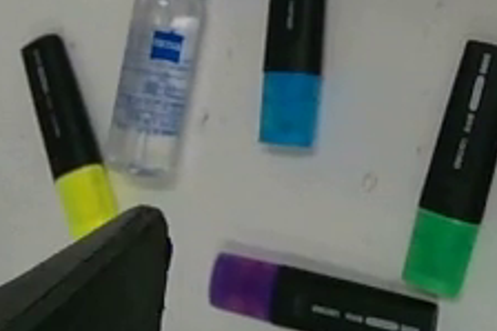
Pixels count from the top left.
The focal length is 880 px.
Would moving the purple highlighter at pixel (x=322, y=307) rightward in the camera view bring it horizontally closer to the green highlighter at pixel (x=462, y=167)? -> yes
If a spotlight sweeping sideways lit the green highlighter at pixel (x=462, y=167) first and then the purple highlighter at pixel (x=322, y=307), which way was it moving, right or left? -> left
